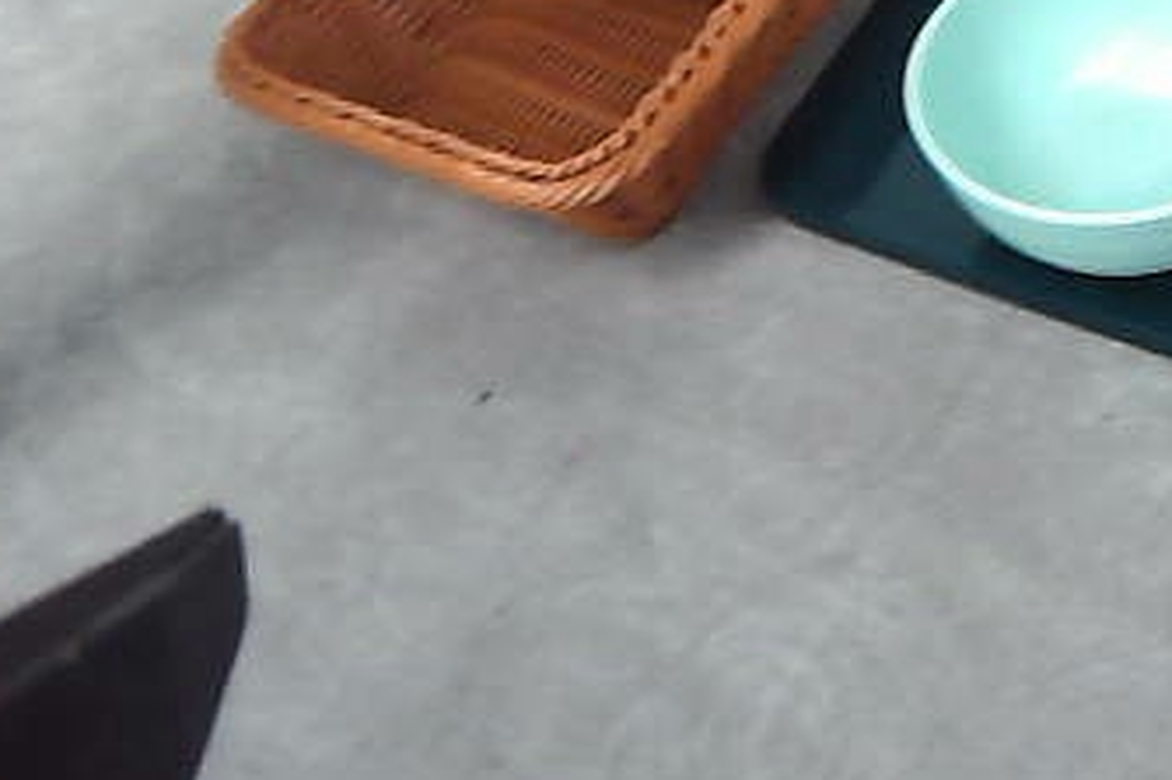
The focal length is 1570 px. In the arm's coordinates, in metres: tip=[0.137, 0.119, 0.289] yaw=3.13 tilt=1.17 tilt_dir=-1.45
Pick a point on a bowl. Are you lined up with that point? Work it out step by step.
Bowl: pixel (1124, 89)
Where the gripper would land if lowered straight down: below the picture
Offset right in the picture ≈ 0.022 m
Offset up in the picture ≈ 0.303 m
Picture right, in the arm's axes = (cos(yaw), sin(yaw)) = (cos(3.13), sin(3.13)) = (-1.000, 0.012)
Picture up, in the arm's axes = (-sin(yaw), cos(yaw)) = (-0.012, -1.000)
Move = offset right × picture right + offset up × picture up = 0.022 × (-1.000, 0.012) + 0.303 × (-0.012, -1.000) = (-0.026, -0.303) m
Goal = tip + move = (0.137, 0.119) + (-0.026, -0.303) = (0.111, -0.184) m
Distance to move = √((-0.026)² + (-0.303)²) = 0.304 m
Lined up (within 0.02 m)? 0.304 ≥ 0.02, so no
